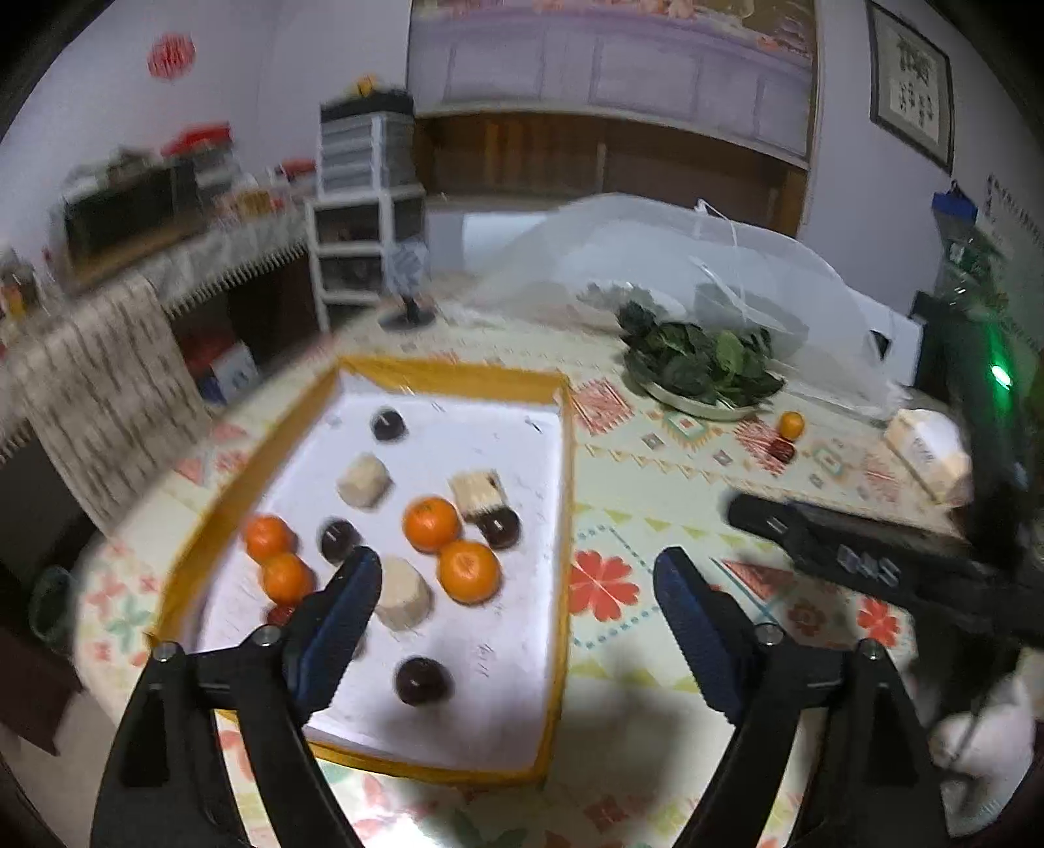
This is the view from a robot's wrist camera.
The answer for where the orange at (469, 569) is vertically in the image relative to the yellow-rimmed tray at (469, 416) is down.
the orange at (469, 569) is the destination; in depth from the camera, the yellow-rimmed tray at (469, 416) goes closer
